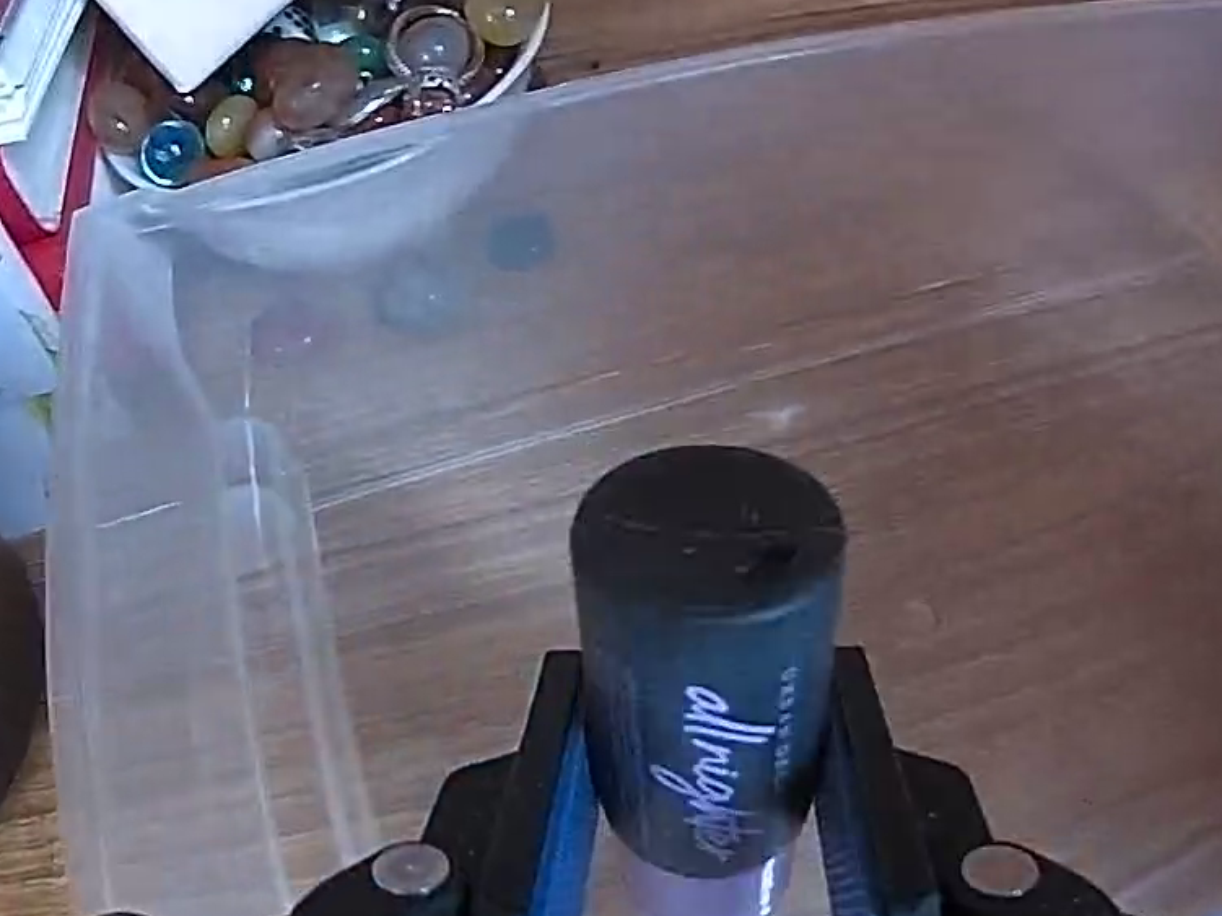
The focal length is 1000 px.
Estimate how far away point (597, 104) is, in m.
0.166
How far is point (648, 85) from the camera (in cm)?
16.5
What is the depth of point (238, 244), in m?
0.168
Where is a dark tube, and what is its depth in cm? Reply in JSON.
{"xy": [711, 617], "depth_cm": 8.5}
